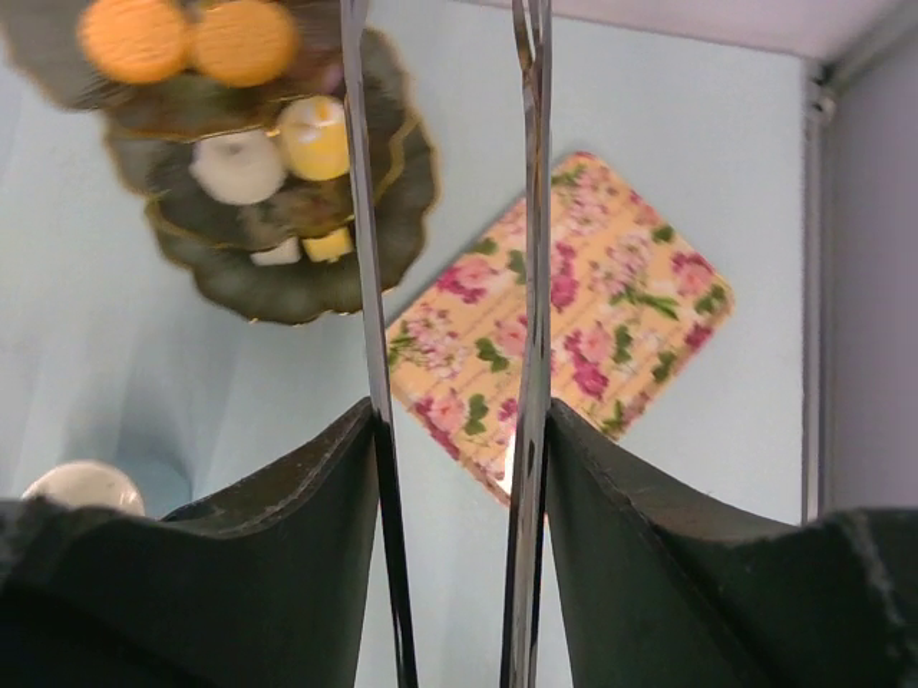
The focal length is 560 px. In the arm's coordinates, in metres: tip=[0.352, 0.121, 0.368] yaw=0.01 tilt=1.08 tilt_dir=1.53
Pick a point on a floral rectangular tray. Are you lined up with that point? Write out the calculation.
Floral rectangular tray: at (639, 301)
Going straight down, the gripper lands at: (432, 441)
Offset right in the image: about 0.193 m
Offset up in the image: about 0.128 m
Image right, in the arm's axes = (cos(yaw), sin(yaw)) = (cos(0.01), sin(0.01)) = (1.000, 0.010)
Image up, in the arm's axes = (-sin(yaw), cos(yaw)) = (-0.010, 1.000)
Move = offset right * image right + offset up * image up = 0.193 * (1.000, 0.010) + 0.128 * (-0.010, 1.000) = (0.192, 0.130) m
Goal = tip + move = (0.352, 0.121) + (0.192, 0.130) = (0.544, 0.251) m
Length of the move = sqrt(0.192^2 + 0.130^2) = 0.232 m
Lined up (within 0.02 m)? 0.232 >= 0.02, so no
